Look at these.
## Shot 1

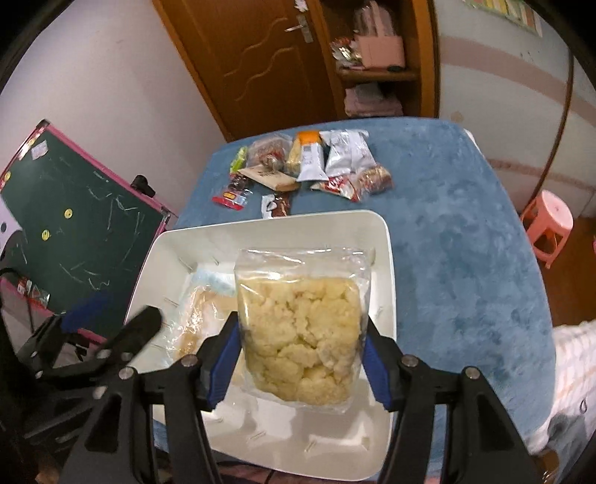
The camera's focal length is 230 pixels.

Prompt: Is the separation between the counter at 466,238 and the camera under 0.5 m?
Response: Yes.

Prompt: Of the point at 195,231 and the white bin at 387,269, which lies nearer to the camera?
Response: The white bin at 387,269.

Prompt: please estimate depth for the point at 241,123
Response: 1.406 m.

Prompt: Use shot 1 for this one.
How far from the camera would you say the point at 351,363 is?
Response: 0.096 m.

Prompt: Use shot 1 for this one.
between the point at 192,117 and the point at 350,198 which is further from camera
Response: The point at 192,117.

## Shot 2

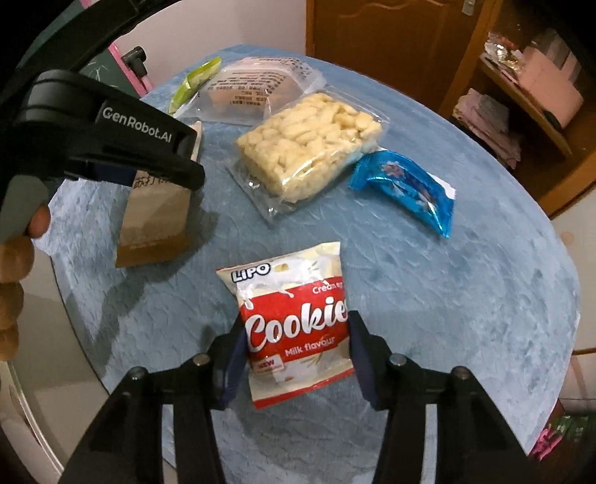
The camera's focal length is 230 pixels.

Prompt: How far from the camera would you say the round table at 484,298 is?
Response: 0.122 m.

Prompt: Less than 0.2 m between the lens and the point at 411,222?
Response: Yes.

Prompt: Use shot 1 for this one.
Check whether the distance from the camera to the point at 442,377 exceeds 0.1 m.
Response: No.

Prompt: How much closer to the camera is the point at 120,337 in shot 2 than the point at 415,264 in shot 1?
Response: 0.143 m.

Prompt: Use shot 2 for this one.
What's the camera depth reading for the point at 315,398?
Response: 0.109 m.

